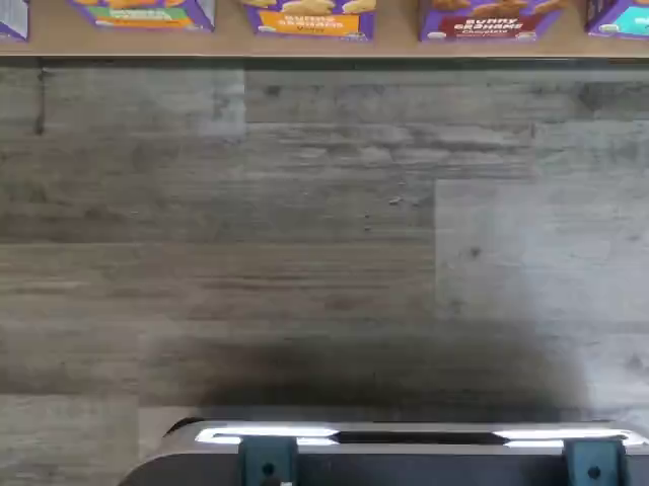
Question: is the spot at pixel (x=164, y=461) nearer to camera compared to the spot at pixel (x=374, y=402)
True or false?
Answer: true

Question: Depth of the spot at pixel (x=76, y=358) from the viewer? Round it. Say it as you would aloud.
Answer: eighty centimetres

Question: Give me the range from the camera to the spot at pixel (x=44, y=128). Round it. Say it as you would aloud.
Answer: eighty centimetres

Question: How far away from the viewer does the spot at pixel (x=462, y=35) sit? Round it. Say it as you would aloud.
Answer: sixty-nine centimetres

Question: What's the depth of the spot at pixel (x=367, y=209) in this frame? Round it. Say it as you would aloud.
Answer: seventy-nine centimetres

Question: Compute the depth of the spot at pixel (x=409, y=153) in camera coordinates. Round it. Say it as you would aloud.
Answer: seventy-nine centimetres

